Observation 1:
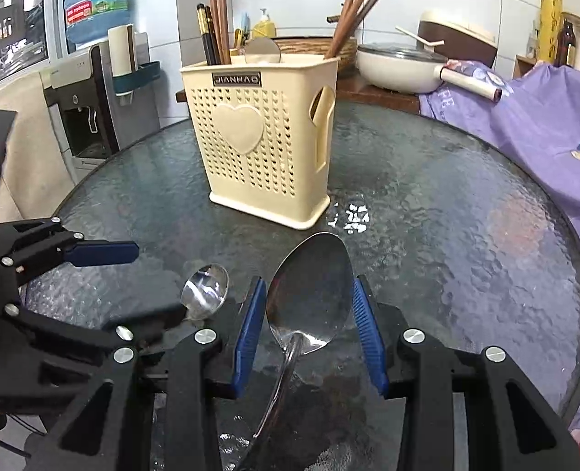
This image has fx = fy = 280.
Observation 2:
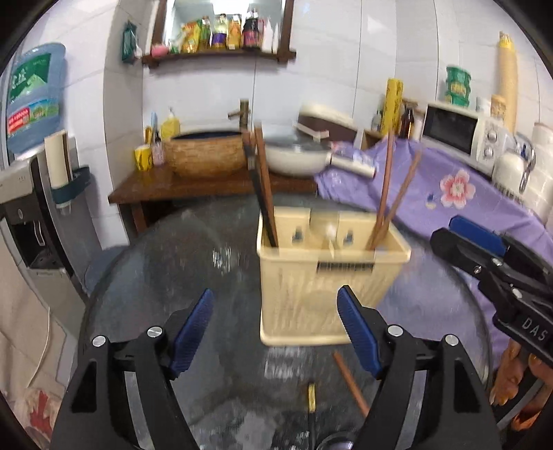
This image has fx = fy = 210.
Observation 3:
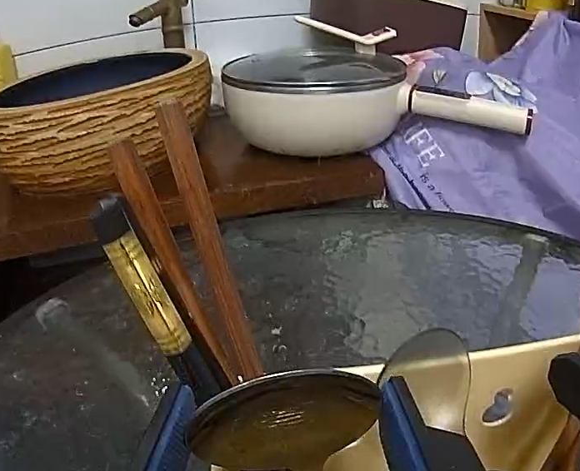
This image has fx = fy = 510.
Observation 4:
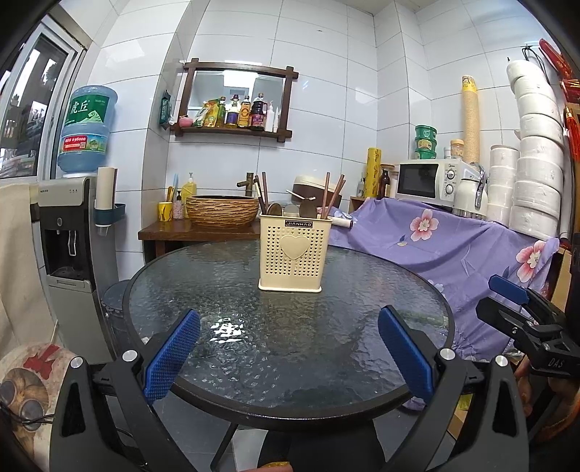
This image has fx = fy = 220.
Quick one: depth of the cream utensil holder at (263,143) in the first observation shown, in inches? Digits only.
9.2
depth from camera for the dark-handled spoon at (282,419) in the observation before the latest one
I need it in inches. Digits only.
4.6
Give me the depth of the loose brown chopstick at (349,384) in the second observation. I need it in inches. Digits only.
7.9
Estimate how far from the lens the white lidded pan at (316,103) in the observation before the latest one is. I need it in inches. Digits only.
26.1
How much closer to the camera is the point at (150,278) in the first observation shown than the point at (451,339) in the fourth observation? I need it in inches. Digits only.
1.9
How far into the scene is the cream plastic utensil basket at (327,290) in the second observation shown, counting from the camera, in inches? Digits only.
7.5
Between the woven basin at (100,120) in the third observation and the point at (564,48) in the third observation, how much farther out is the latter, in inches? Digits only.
10.1
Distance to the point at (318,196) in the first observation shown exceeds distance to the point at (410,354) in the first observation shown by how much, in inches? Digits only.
8.3
